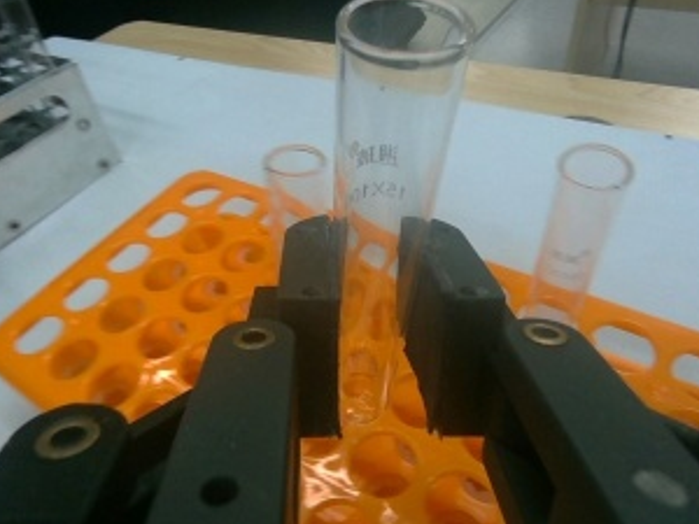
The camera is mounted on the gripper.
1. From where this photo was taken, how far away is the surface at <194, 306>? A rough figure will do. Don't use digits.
Nineteen centimetres.
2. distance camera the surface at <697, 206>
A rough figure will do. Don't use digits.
Twenty-six centimetres.
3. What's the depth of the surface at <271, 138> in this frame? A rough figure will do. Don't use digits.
Thirty-five centimetres.
